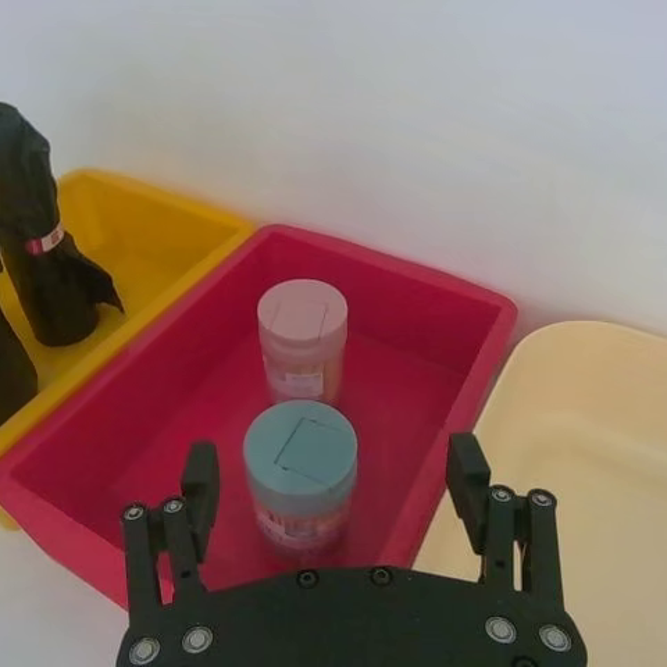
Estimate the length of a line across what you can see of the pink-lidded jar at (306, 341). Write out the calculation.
True size ≈ 4.6 cm
Endpoints: (260, 341), (345, 341)
Size in the image = 345 - 260 = 85 px
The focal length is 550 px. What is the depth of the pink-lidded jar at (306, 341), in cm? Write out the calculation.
Distance from the camera = focal length × true size / size in the image = 550 × 4.6 / 85 = 29.8 cm
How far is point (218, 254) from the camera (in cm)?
35.9
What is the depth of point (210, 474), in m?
0.158
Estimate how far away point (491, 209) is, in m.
0.302
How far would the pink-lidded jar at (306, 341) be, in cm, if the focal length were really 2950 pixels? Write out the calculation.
Distance from the camera = focal length × true size / size in the image = 2950 × 4.6 / 85 = 159.6 cm
